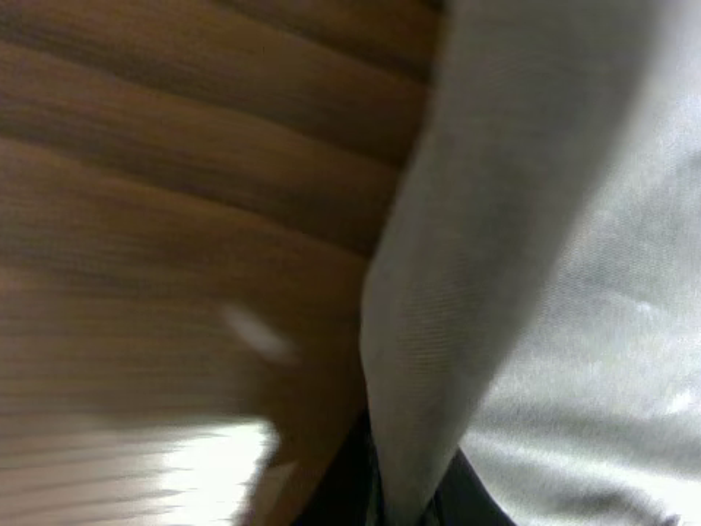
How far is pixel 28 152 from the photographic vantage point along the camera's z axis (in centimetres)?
7.0

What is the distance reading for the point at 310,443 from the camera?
0.102 metres

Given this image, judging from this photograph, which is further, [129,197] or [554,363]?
[554,363]

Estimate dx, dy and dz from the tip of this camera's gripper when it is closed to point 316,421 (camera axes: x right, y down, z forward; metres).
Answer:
(-0.016, -0.001, 0.006)

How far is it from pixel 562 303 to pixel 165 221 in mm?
88

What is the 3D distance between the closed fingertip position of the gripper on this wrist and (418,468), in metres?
0.024

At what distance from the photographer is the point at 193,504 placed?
9.8 centimetres

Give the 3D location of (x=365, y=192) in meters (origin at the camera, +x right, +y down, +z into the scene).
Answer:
(0.003, -0.013, 0.087)

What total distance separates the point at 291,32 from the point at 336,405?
7.1 cm

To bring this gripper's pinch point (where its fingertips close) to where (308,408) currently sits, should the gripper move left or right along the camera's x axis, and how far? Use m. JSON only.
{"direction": "left", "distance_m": 0.017}

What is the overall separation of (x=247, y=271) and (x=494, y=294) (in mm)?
54

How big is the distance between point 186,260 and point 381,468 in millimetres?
46

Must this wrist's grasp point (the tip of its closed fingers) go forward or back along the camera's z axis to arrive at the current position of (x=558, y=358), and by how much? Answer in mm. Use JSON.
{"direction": "forward", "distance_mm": 19}

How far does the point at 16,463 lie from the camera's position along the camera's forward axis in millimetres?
84

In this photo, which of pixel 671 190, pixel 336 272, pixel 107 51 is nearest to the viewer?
pixel 107 51

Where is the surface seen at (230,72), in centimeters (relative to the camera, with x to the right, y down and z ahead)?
(-1.8, -2.9, 7.4)

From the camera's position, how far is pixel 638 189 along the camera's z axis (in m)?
0.109

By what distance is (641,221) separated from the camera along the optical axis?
11.1 cm

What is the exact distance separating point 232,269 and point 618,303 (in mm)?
94

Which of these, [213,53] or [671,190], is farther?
[671,190]

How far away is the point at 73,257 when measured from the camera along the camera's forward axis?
76mm

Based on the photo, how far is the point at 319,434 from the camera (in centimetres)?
10.2

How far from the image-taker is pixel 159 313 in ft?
0.272

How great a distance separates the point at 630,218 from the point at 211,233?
0.097m

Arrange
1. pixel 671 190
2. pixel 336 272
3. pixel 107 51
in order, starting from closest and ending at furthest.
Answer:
1. pixel 107 51
2. pixel 336 272
3. pixel 671 190

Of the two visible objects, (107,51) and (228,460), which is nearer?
(107,51)

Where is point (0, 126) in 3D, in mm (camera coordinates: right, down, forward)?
(-46, -18, 68)
